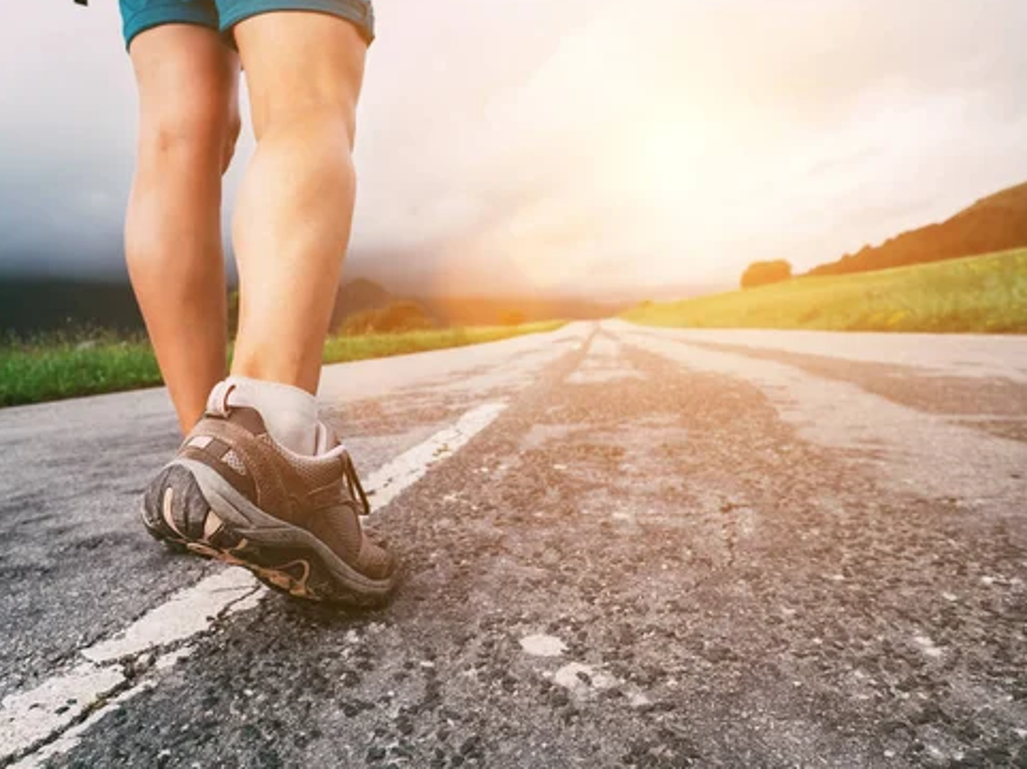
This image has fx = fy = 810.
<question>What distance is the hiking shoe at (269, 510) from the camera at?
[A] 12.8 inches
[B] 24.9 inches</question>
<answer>[B]</answer>
